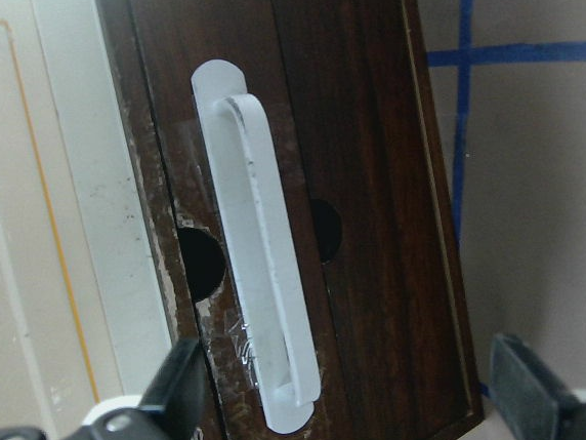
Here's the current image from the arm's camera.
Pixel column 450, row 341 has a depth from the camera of 13.2 inches.
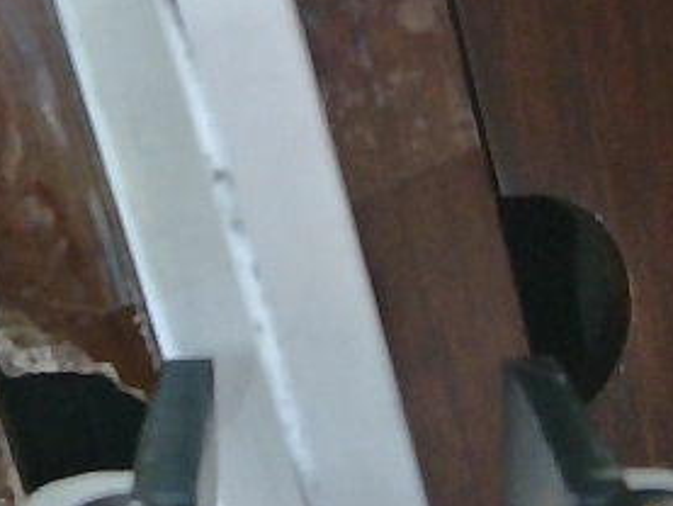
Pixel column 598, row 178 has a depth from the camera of 7.3 inches.
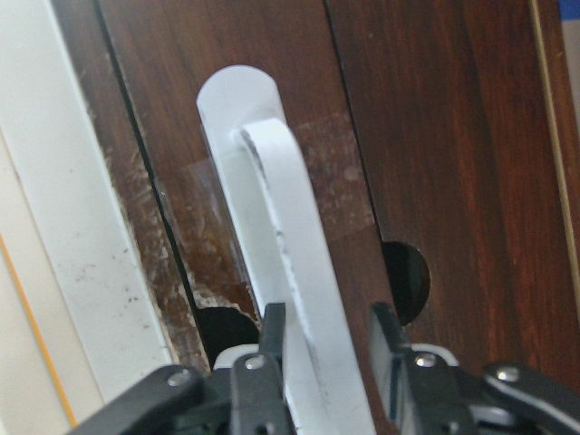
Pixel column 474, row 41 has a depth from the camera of 7.2 inches.
